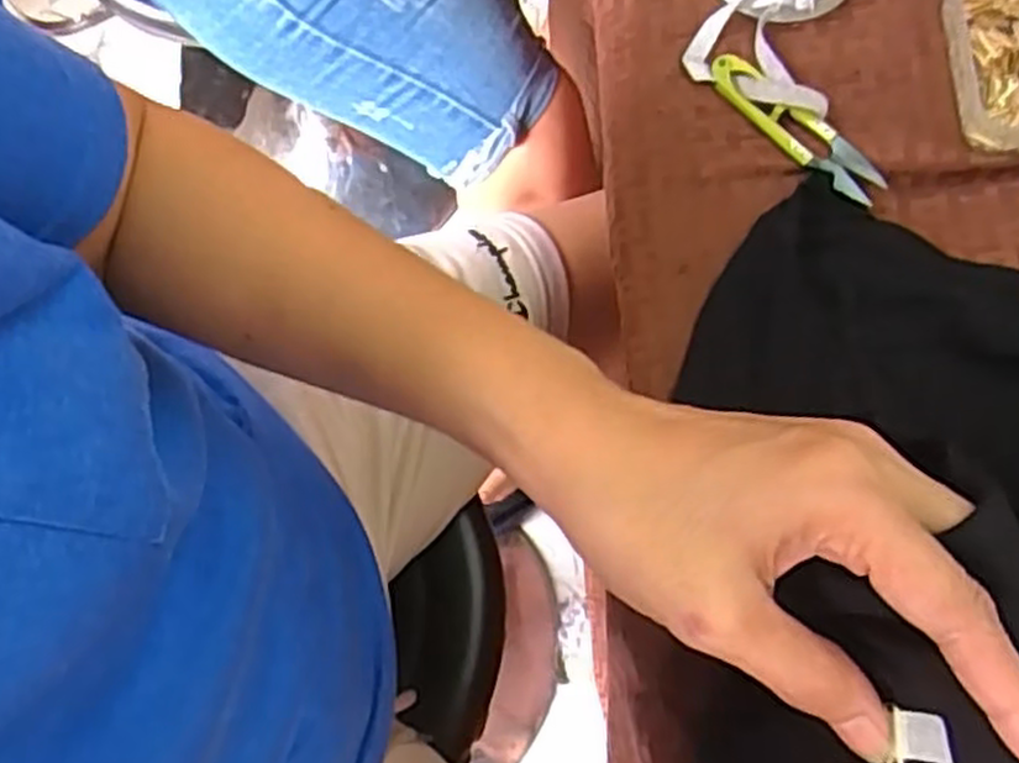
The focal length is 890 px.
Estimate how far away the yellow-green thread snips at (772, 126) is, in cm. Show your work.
Edges: (709, 66), (872, 202)
True size: about 10.4 cm
Size in pixels = sqrt((872 - 709)^2 + (202 - 66)^2) = 212 px
Distance = focal length * true size / size in pixels = 890 * 10.4 / 212 = 43.7 cm
